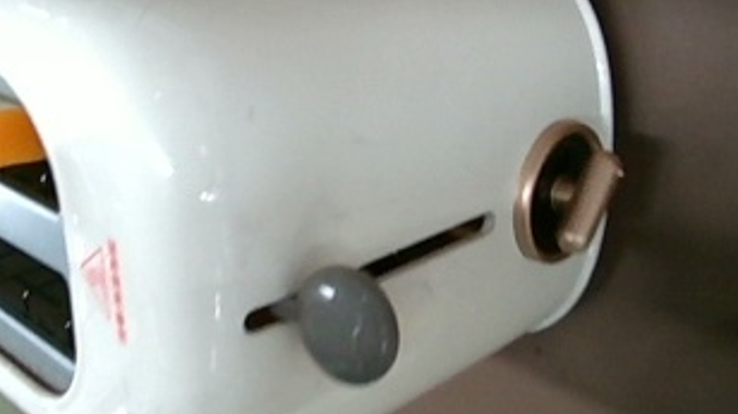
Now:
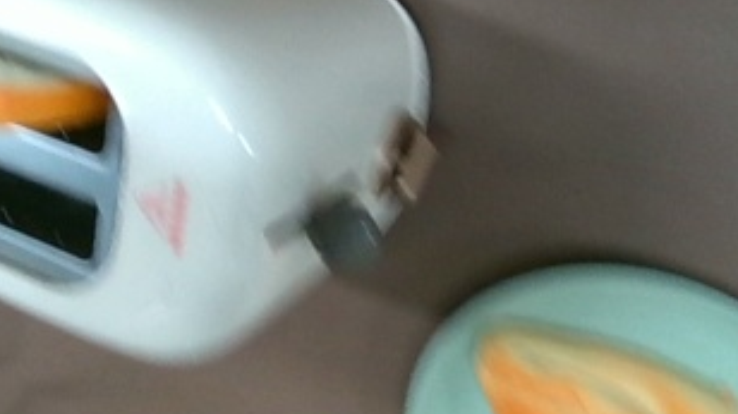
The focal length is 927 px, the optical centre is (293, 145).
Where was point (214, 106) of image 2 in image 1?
[134, 117]
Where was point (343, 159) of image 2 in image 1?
[418, 196]
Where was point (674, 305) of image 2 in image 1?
out of view
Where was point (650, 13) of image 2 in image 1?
out of view
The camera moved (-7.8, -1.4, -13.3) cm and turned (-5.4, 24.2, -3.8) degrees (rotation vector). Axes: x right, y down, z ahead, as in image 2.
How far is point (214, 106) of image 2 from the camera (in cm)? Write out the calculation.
Same point in image 1: (134, 117)
Lens distortion: small
Corrected for the turn = (134, 117) rotated by (5.4, -24.2, 3.8) degrees = (-328, -13)
Shift in x = -328 - 214 = -542 px
Pixels from centre = -328 - 293 = -621 px
Depth = (focal length * move right - pixels from centre * move ahead) / shift = (927 * (-7.8) - (-621) * (-13.3)) / (-542) = (-7230.6 - 8259.3) / (-542) = -15489.9 / (-542) = 28.6 cm
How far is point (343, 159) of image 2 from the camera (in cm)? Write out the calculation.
Same point in image 1: (418, 196)
Lens distortion: small
Corrected for the turn = (418, 196) rotated by (5.4, -24.2, 3.8) degrees = (17, 102)
Shift in x = 17 - 343 = -326 px
Pixels from centre = 17 - 293 = -276 px
Depth = (focal length * move right - pixels from centre * move ahead) / shift = (927 * (-7.8) - (-276) * (-13.3)) / (-326) = (-7230.6 - 3670.8) / (-326) = -10901.4 / (-326) = 33.4 cm
